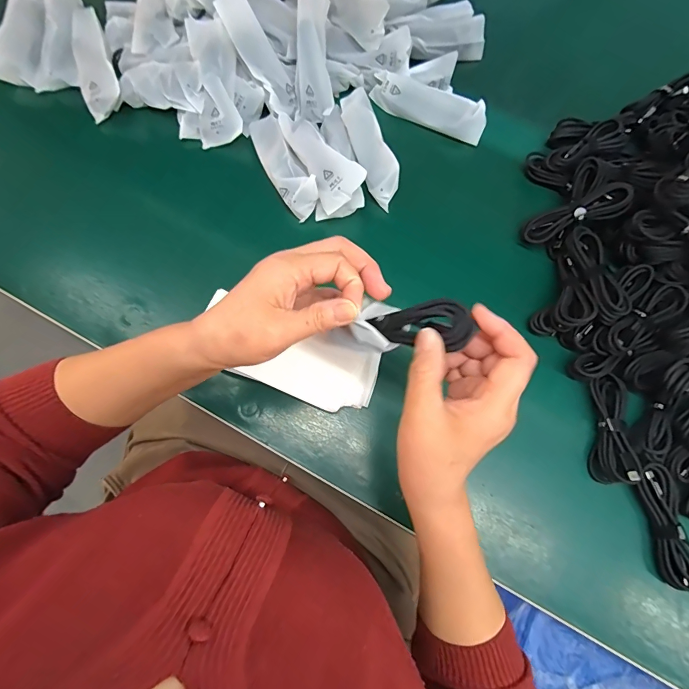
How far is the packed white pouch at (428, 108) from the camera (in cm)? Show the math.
Endpoints: (371, 89), (485, 126)
Real span ≈ 15.2 cm
Span in the image = √((485 − 371)² + (126 − 89)²) = 120 px
Focal length ≈ 380 px
Distance from the camera = focal length × real span / span in the image = 380 × 15.2 / 120 = 48.1 cm
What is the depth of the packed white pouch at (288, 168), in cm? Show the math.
Endpoints: (254, 121), (313, 212)
Real span ≈ 13.0 cm
Span in the image = √((313 − 254)² + (212 − 121)²) = 108 px
Distance from the camera = focal length × real span / span in the image = 380 × 13.0 / 108 = 45.7 cm
